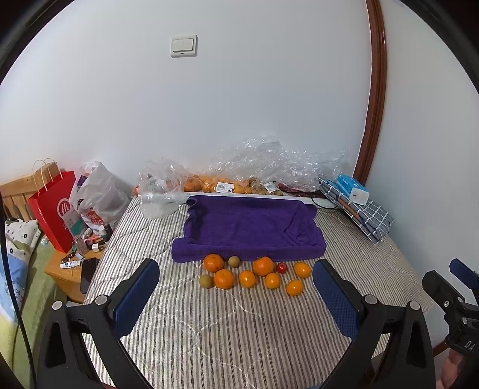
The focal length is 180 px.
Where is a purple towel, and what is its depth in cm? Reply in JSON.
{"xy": [250, 229], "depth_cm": 48.4}
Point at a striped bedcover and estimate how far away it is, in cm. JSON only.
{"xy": [193, 337], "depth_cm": 24.6}
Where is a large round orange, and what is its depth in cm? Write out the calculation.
Location: (263, 265)
Edges: (253, 271), (272, 261)
Size in the image = √((272 - 253)² + (271 - 261)²) = 21 px
True size ≈ 4.3 cm
Depth = focal length · true size / size in the image = 180 · 4.3 / 21 = 36.9 cm
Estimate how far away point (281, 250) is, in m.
0.386
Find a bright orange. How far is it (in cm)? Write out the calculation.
Location: (223, 277)
Edges: (213, 279), (234, 279)
Size in the image = 234 - 213 = 21 px
True size ≈ 3.9 cm
Depth = focal length · true size / size in the image = 180 · 3.9 / 21 = 33.4 cm
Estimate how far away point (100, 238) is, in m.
0.598
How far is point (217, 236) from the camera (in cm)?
45.3
